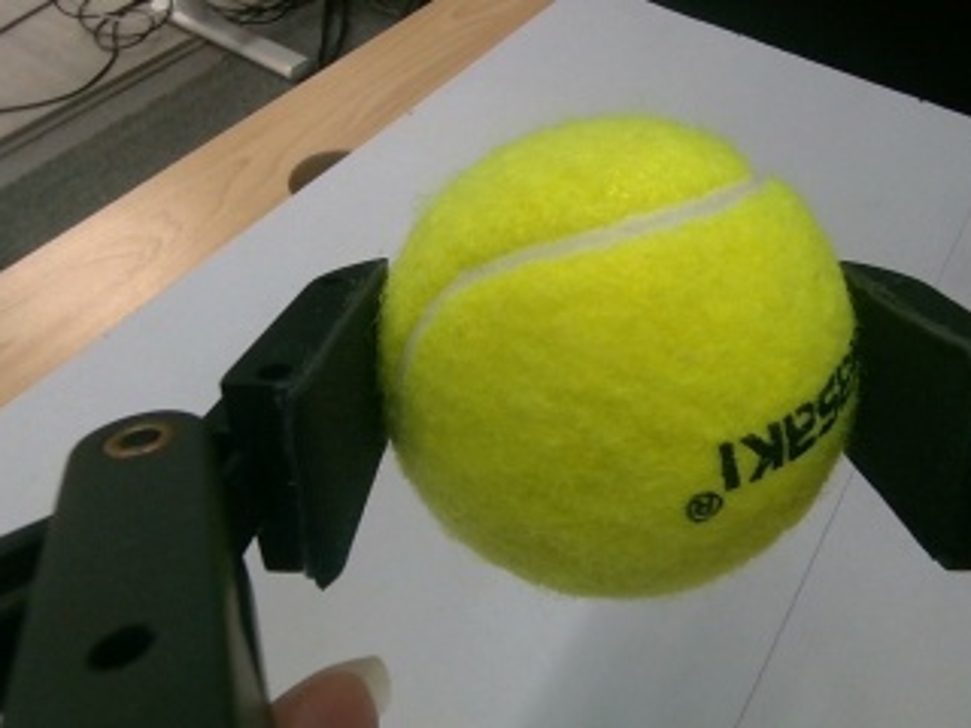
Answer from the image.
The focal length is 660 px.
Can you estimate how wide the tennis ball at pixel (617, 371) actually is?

2.6 in.

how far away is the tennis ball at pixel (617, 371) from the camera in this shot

3.1 in.

